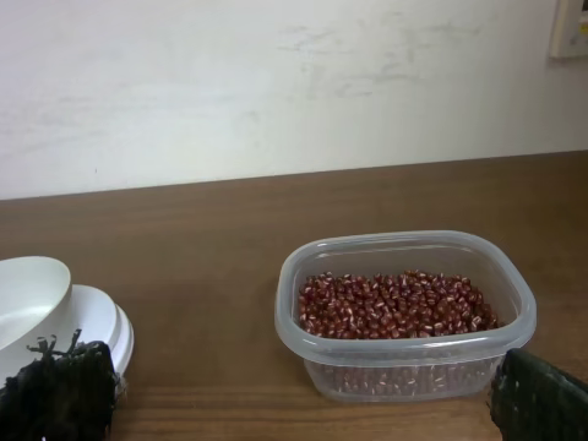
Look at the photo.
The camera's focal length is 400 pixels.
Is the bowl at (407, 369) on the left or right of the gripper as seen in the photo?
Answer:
right
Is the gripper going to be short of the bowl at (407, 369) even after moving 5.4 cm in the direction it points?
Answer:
yes
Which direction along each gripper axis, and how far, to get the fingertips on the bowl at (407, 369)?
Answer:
5.7 cm right, 10.7 cm down and 10.6 cm forward
